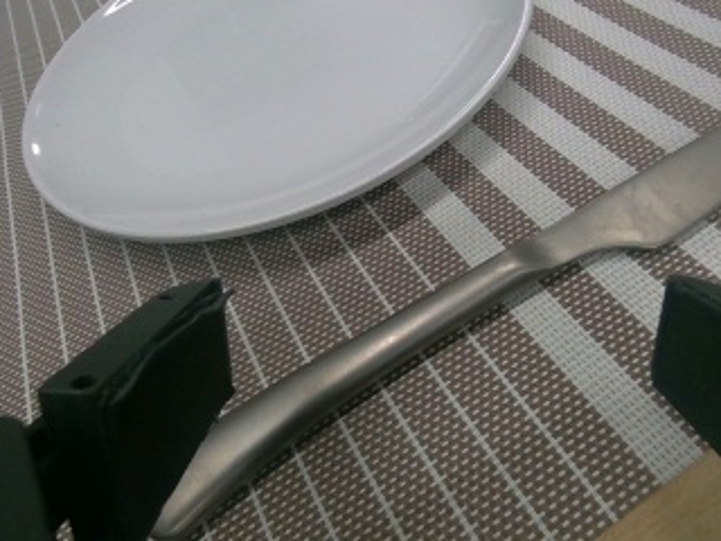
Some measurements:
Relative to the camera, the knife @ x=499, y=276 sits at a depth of 12.5 centimeters.
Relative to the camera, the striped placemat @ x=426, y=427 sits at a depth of 11.3 centimeters.
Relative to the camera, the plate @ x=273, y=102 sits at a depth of 18.9 centimeters.
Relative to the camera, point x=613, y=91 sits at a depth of 15.4 centimeters.
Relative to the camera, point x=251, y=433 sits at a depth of 11.8 centimeters.
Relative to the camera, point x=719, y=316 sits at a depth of 6.9 centimeters.
